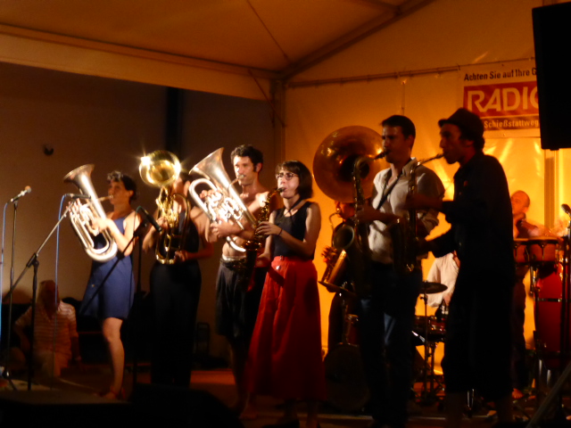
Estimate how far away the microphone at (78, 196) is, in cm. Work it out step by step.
Opposite edges: (67, 195), (90, 197)
Actual span parallel to the image plane ≈ 15.9 cm
Span in the image = √((90 − 67)² + (197 − 195)²) = 23 px
Focal length ≈ 1070 px
Distance = focal length × actual span ÷ span in the image = 1070 × 15.9 ÷ 23 = 739.7 cm
